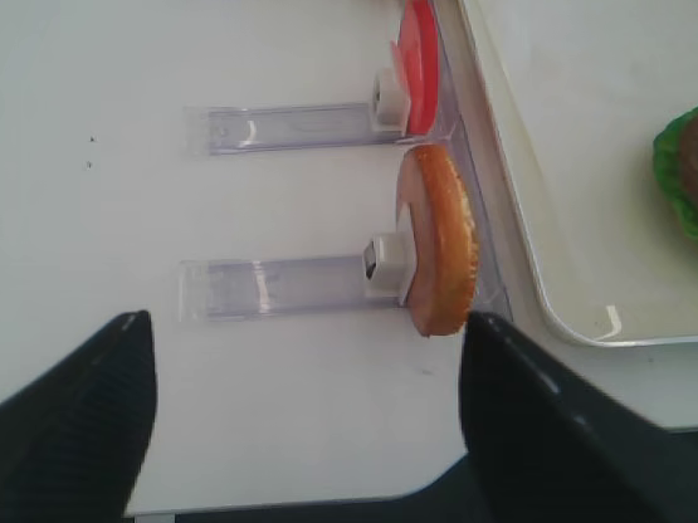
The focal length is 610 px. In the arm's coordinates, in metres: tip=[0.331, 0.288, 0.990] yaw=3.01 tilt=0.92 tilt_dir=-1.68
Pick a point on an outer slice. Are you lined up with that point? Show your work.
Outer slice: at (429, 182)
Where the gripper would land if lowered vertically: (320, 479)
Offset right in the picture ≈ 0.055 m
Offset up in the picture ≈ 0.112 m
Picture right, in the arm's axes = (cos(yaw), sin(yaw)) = (cos(3.01), sin(3.01)) = (-0.991, 0.131)
Picture up, in the arm's axes = (-sin(yaw), cos(yaw)) = (-0.131, -0.991)
Move = offset right × picture right + offset up × picture up = 0.055 × (-0.991, 0.131) + 0.112 × (-0.131, -0.991) = (-0.069, -0.104) m
Target = tip + move = (0.331, 0.288) + (-0.069, -0.104) = (0.262, 0.184) m
Distance to move = √((-0.069)² + (-0.104)²) = 0.125 m
Lined up (within 0.02 m)? 0.125 ≥ 0.02, so no
